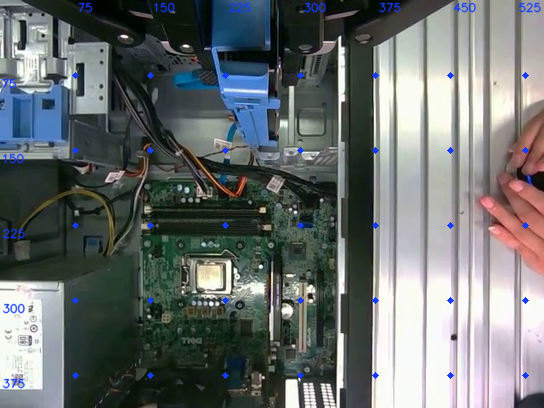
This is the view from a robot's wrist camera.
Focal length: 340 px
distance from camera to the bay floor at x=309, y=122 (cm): 43.4
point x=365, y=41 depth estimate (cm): 10.7
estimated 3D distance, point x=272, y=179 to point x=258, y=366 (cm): 24.4
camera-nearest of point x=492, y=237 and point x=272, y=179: point x=272, y=179
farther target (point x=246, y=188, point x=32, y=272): point x=246, y=188
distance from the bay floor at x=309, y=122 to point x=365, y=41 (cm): 33.1
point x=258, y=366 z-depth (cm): 42.5
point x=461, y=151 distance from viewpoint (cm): 43.0
